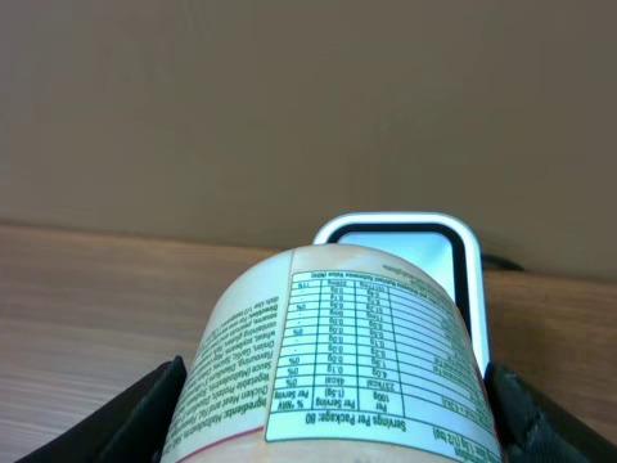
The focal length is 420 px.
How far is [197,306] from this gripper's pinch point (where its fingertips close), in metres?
0.25

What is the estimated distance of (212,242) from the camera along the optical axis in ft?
1.24

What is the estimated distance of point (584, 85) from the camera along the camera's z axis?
202 mm

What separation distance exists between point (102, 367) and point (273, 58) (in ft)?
0.78

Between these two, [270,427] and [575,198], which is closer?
[270,427]

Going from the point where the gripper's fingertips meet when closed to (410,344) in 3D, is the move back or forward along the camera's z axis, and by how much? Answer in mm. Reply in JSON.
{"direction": "back", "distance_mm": 23}

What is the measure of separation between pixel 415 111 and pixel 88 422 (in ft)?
0.72

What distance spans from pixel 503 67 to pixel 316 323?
7.67 inches

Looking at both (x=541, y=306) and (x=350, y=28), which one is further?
(x=541, y=306)

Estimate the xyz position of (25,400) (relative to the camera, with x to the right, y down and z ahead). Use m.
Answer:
(-0.189, 0.113, 0.289)

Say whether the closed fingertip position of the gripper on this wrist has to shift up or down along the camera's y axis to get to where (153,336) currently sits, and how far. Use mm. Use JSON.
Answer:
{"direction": "down", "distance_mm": 42}

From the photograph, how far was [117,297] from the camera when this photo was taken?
0.35m

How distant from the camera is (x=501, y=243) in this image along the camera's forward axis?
28.9cm

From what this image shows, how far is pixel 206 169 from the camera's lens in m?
0.32

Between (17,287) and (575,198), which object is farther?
(17,287)

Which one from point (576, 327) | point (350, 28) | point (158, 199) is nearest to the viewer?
point (350, 28)

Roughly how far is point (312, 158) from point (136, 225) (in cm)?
19.8

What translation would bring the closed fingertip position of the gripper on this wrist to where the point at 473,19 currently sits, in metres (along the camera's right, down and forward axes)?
(0.074, -0.138, 0.102)

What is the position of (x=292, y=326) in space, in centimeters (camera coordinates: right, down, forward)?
(-0.3, 1.7, 7.4)

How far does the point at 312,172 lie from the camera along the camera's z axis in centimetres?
29.3

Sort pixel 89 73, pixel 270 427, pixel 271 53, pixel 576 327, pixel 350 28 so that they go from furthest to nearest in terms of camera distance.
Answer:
pixel 89 73 > pixel 576 327 > pixel 271 53 > pixel 350 28 > pixel 270 427

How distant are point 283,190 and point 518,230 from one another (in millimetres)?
169

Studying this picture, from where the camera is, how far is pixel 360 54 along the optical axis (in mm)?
225

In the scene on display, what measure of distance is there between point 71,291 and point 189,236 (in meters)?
0.10

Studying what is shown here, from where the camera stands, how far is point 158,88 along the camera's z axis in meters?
0.28

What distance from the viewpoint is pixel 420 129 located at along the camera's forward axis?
246mm

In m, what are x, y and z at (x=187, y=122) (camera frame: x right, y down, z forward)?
(-0.083, -0.075, 0.293)
